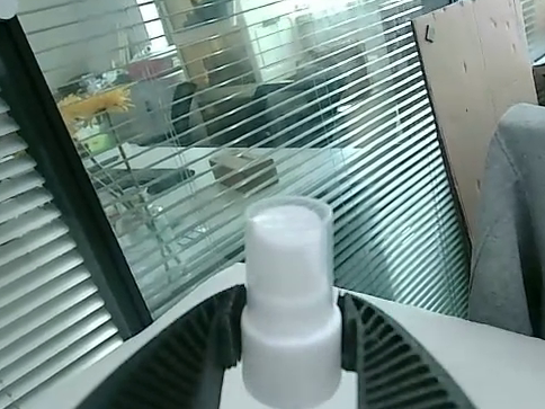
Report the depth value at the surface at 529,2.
It's roughly 136.0 cm from the lens.
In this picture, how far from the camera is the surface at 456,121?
The depth is 108.4 cm.
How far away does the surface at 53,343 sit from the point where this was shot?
I'd estimate 66.7 cm.
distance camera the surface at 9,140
Depth: 61.3 cm.
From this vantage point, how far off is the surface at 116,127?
70.8 cm or so.
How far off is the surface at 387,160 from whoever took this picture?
That's 108.2 cm.
